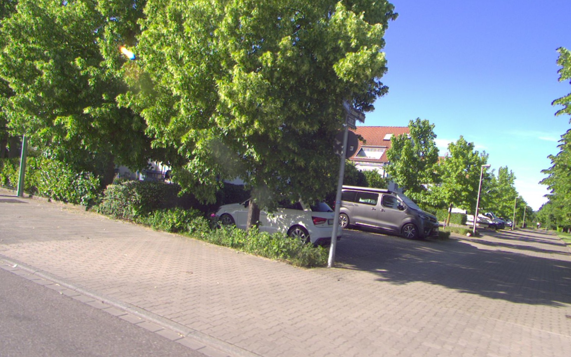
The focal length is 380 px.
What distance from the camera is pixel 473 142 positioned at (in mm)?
27758

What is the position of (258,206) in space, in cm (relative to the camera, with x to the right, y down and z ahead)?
(-67, 66, 951)

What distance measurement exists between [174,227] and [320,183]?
429cm

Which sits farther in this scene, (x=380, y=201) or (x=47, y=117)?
(x=380, y=201)

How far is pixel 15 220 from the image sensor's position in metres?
9.37

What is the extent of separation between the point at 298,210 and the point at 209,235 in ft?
7.71

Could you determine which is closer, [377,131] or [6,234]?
[6,234]

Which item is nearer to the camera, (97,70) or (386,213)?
(97,70)

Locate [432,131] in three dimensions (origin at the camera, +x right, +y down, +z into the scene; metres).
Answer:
(7.80, -2.40, 20.09)

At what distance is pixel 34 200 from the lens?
46.2 ft

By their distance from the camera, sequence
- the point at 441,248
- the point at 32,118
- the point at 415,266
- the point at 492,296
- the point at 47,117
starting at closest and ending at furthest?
1. the point at 492,296
2. the point at 415,266
3. the point at 32,118
4. the point at 47,117
5. the point at 441,248

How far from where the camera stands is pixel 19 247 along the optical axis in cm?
690

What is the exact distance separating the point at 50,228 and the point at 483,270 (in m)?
10.9

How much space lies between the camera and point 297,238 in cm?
858

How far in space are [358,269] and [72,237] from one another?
19.8 ft

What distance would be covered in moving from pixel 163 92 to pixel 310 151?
11.6 feet

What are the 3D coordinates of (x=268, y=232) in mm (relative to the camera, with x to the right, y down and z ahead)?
(-441, 1428, 10525)

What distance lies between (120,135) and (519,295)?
1096 cm

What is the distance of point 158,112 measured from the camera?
854 centimetres

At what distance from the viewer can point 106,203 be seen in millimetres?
12057

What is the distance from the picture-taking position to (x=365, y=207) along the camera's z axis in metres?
17.2

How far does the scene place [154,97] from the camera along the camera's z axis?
29.3 feet

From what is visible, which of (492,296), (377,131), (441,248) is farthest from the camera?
(377,131)
